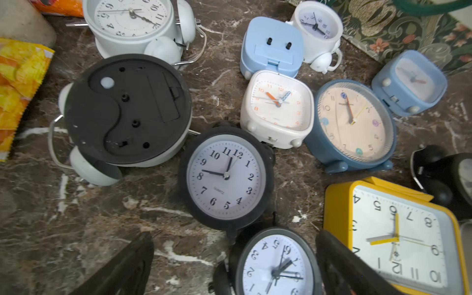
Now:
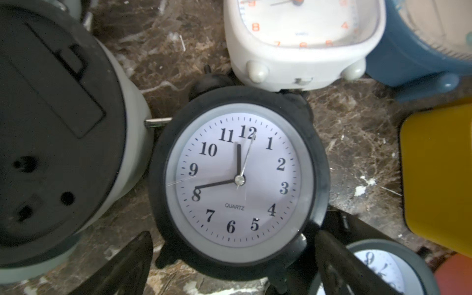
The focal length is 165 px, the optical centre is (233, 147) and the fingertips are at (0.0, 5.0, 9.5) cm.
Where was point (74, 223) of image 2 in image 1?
[144, 158]
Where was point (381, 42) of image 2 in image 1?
[315, 137]
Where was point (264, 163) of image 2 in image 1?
[242, 172]
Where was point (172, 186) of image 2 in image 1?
[191, 165]
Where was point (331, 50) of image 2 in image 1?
[287, 129]
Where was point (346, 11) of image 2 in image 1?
[299, 117]
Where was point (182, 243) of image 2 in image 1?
[188, 194]
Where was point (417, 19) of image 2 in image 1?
[329, 132]
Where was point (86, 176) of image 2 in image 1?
[159, 139]
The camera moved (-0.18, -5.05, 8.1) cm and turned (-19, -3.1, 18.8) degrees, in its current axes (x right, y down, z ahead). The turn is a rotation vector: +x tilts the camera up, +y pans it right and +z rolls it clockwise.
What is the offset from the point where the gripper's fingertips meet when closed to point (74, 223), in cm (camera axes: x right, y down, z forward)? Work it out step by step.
In image 1: (144, 158)
Lens distortion: small
Corrected for the turn = (144, 158) rotated by (19, 3.1, -18.8) degrees = (154, 130)
Disparity in y = 130 − 223 = -93 px
Pixels from centre = 130 − 147 = -17 px
Depth = (focal length × move down − pixels from centre × move ahead) / disparity = (165 × (-5.05) − (-17) × 8.1) / (-93) = (-833.25 − (-137.7)) / (-93) = -695.55 / (-93) = 7.5 cm
Right of the camera ≈ -7.2 cm
Down from the camera ≈ 3.2 cm
Offset = (right, down, depth) − fingertips = (-7.2, 3.2, 7.5) − (0.0, 5.0, 9.5) = (-7.2, -1.8, -2.0) cm
Between the fingers? no
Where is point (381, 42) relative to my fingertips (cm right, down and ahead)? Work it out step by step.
In image 1: (315, 137)
Lens distortion: small
Corrected for the turn = (315, 137) rotated by (19, 3.1, -18.8) degrees = (318, 46)
Disparity in x = 318 − 381 = -63 px
Pixels from centre = 318 − 233 = 85 px
Depth = (focal length × move right − pixels from centre × move ahead) / disparity = (165 × (-0.18) − 85 × 8.1) / (-63) = (-29.7 − 688.5) / (-63) = -718.2 / (-63) = 11.4 cm
Right of the camera ≈ 10.2 cm
Down from the camera ≈ -6.8 cm
Offset = (right, down, depth) − fingertips = (10.2, -6.8, 11.4) − (0.0, 5.0, 9.5) = (10.2, -11.8, 1.9) cm
Between the fingers? no
